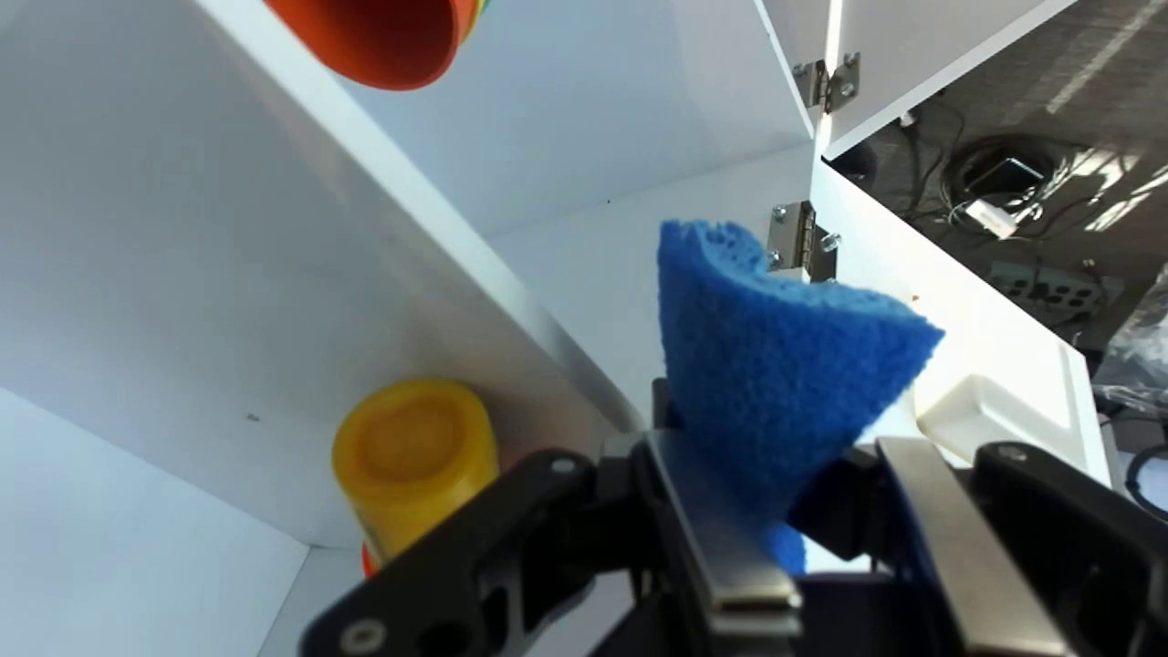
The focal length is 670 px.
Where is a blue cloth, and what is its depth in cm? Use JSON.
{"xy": [797, 357], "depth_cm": 11.8}
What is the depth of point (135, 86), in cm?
11.4
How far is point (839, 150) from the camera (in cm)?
38.0
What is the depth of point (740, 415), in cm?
12.6
